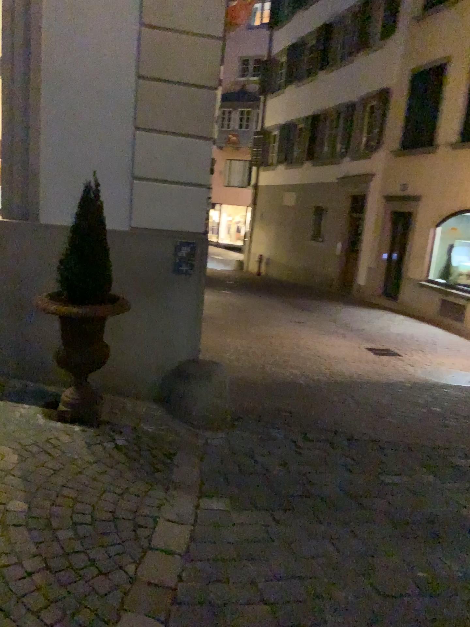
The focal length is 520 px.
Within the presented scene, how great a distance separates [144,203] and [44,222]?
2.21 ft

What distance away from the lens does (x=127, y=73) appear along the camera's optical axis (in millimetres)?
3369

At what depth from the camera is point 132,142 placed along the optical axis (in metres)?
3.46

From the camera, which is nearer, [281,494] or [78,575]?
[78,575]

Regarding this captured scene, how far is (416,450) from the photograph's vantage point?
12.0 ft

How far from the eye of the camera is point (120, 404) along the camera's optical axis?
360 cm

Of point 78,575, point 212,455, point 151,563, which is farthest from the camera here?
point 212,455

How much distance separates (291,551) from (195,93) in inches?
111

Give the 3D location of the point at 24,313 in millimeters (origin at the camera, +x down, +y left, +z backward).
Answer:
(47, 1428, -3545)

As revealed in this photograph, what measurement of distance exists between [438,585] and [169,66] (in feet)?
10.7

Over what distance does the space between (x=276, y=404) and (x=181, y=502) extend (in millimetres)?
1937

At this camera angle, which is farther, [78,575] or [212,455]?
[212,455]

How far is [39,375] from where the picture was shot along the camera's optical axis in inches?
142

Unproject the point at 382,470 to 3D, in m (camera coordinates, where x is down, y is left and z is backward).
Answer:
(1.03, -0.93, -3.27)

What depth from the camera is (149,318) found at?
367cm

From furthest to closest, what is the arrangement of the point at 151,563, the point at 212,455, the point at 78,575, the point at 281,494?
the point at 212,455 > the point at 281,494 > the point at 151,563 > the point at 78,575

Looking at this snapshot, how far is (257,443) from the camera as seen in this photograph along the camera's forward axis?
3.55 metres

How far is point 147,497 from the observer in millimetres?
2555

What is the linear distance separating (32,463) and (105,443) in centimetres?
47

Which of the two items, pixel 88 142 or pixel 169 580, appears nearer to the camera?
pixel 169 580

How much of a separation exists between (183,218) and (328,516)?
211 cm

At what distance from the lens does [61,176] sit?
3.42 m

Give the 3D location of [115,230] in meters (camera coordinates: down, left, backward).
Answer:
(-0.52, 0.81, -3.52)
